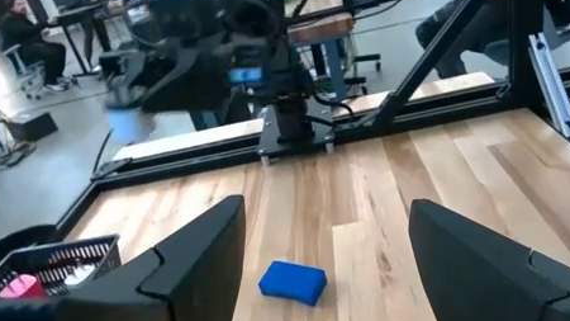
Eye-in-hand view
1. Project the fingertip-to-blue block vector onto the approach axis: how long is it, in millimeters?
241
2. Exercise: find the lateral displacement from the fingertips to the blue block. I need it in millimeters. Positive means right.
-9
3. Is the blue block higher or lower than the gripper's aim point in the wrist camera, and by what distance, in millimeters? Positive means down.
204
